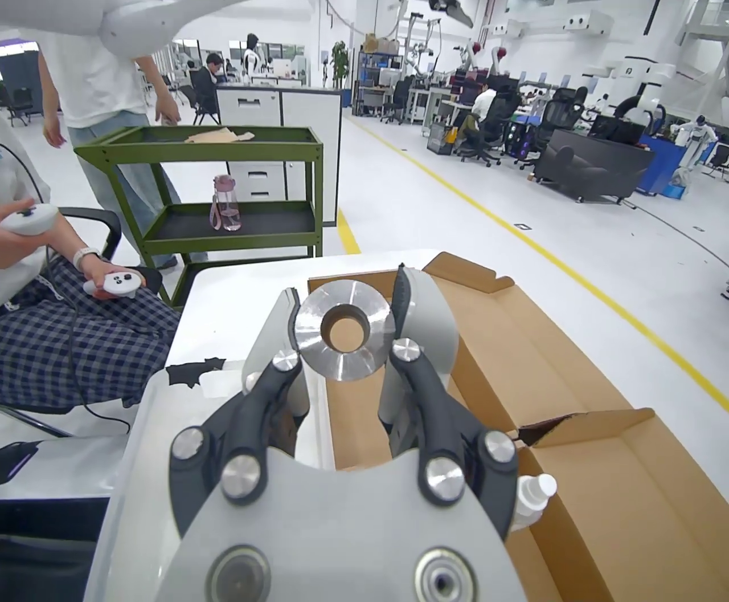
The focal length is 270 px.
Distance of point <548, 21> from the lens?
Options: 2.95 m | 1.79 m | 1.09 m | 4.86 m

4.86 m

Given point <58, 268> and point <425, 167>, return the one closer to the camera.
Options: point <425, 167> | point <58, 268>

point <58, 268>

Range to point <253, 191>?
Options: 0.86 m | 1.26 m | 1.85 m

1.85 m

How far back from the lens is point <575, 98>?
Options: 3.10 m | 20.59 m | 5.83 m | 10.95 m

3.10 m

